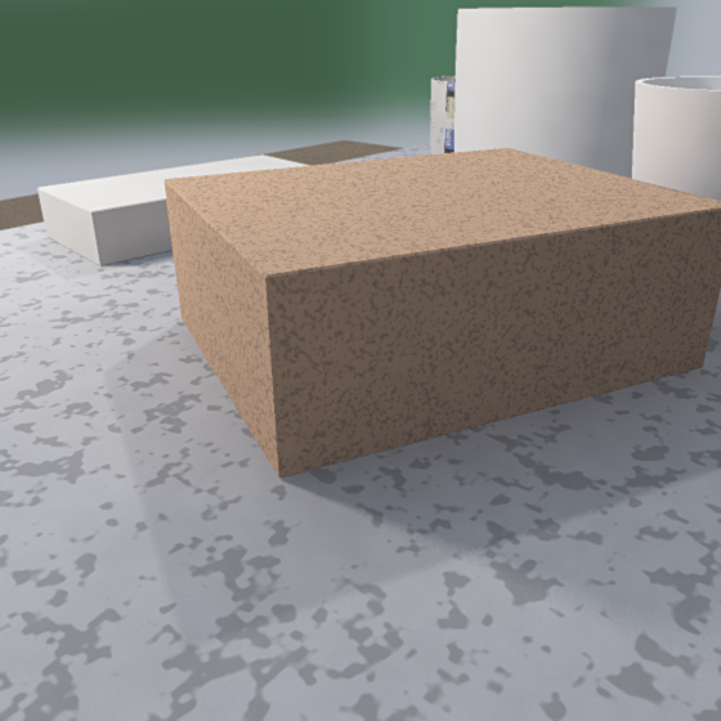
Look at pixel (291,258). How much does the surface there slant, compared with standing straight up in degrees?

90°.

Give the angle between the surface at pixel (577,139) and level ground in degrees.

87°.

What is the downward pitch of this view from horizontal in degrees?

26°.

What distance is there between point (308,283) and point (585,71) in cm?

38.8 cm.

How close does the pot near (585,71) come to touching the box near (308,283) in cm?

13.7 cm.

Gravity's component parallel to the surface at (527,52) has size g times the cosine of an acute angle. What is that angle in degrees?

1°.

